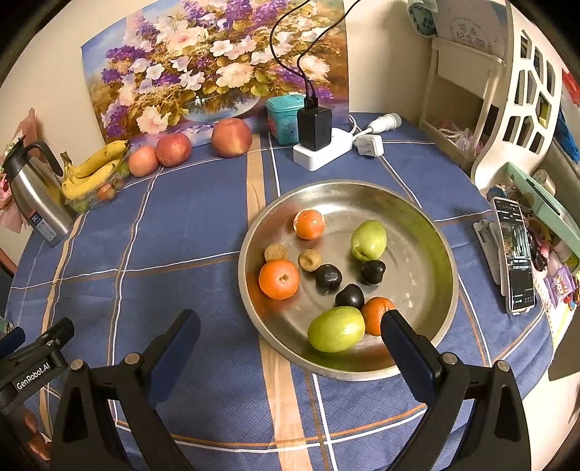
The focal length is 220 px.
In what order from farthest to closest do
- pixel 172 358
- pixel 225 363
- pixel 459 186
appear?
pixel 459 186
pixel 225 363
pixel 172 358

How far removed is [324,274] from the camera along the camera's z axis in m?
0.219

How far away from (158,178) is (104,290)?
0.243m

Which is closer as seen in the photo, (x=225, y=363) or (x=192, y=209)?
(x=225, y=363)

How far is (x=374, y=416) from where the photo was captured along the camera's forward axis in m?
0.148

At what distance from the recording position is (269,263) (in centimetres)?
21.6

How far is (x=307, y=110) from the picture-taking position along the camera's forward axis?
11.27 inches

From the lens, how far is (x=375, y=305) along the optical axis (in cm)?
18.7

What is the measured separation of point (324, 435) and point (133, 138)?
63.0 cm

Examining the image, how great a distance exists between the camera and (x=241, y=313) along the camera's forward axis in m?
0.220

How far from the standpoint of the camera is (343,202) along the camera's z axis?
0.937 feet

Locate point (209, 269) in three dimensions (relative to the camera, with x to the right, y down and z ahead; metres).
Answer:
(-0.095, 0.024, 0.252)

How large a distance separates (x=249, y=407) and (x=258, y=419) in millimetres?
14

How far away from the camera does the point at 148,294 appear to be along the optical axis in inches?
9.30

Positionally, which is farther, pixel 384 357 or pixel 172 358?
pixel 384 357

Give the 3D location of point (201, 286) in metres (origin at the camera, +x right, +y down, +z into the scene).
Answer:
(-0.102, 0.043, 0.240)

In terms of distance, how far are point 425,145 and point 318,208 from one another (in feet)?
1.140
